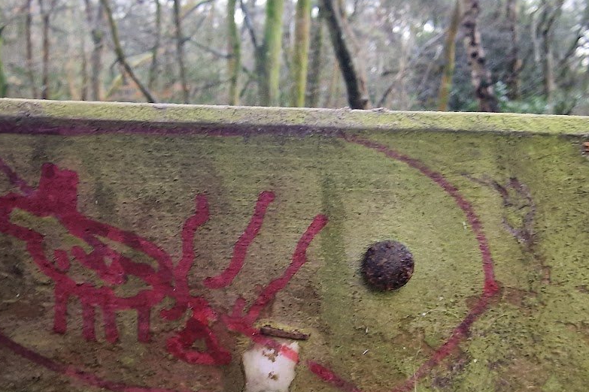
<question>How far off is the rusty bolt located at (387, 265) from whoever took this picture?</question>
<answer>I'd estimate 0.233 m.</answer>
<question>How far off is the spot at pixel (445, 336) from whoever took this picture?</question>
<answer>I'd estimate 0.237 m.</answer>
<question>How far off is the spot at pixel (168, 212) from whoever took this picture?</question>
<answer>I'd estimate 0.235 m.</answer>
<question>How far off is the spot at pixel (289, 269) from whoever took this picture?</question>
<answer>I'd estimate 0.236 m.</answer>
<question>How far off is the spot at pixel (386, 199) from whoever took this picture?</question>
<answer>I'd estimate 0.233 m.</answer>
